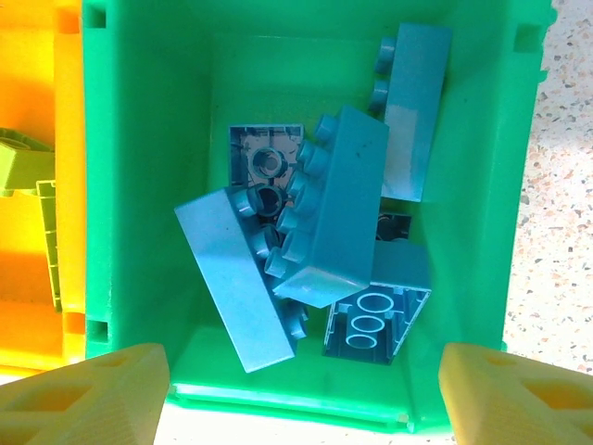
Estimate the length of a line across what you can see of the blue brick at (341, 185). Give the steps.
Physical size ≈ 6.9 cm
Opposite edges: (308, 304), (362, 112)
Size in the image = √((362 - 308)² + (304 - 112)²) = 199 px
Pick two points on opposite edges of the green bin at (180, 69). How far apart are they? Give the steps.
Physical size ≈ 11.8 cm
Opposite edges: (88, 216), (515, 216)
Size in the image = 515 - 88 = 427 px
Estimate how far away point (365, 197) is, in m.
0.12
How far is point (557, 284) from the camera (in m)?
0.17
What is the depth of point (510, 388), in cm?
6.5
